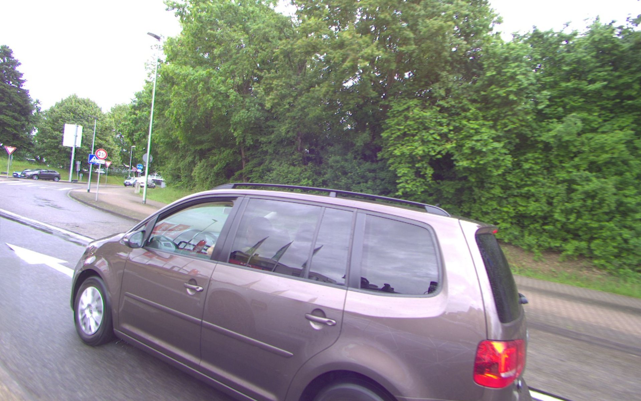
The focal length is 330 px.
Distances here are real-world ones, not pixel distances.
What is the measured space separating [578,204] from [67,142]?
58.0m

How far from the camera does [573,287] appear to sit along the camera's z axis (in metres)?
9.62

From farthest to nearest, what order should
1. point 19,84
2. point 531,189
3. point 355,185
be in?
point 19,84
point 355,185
point 531,189

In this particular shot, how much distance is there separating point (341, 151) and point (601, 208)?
34.6 feet

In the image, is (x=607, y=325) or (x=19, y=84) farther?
(x=19, y=84)

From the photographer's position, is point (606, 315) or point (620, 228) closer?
point (606, 315)

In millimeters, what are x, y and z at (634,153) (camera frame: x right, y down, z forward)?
(11106, -1913, 11715)

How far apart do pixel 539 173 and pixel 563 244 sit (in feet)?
8.81

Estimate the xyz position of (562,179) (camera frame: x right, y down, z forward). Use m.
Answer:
(8.49, -1.01, 11.66)

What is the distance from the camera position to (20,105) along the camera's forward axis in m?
56.7

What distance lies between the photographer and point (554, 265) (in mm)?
11952

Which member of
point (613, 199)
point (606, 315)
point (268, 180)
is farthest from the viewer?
point (268, 180)

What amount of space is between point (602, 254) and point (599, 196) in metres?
1.91

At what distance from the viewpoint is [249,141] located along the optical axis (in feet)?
64.5

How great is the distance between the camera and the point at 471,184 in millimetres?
13424

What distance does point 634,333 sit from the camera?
580 centimetres

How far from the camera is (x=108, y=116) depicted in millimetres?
64860

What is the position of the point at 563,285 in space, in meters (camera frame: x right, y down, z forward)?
(7.14, 2.17, 9.72)

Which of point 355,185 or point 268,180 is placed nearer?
point 355,185

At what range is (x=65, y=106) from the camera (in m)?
57.7

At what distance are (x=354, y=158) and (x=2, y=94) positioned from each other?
2699 inches

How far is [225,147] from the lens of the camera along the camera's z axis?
81.7ft

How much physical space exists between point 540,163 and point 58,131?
70672mm
